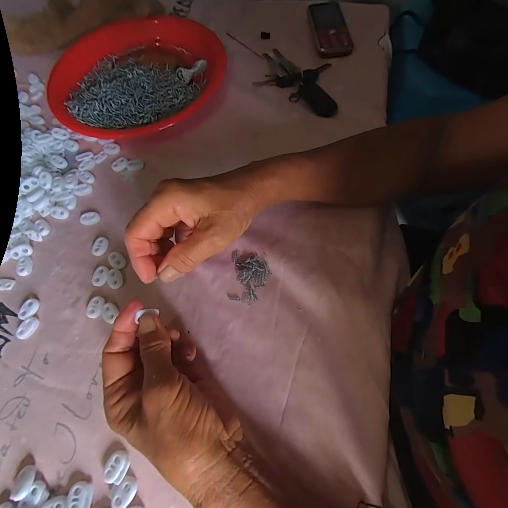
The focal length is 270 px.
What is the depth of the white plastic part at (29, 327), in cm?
27.6
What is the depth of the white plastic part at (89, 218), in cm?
32.4
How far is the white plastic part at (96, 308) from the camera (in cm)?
28.1
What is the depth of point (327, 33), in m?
0.422
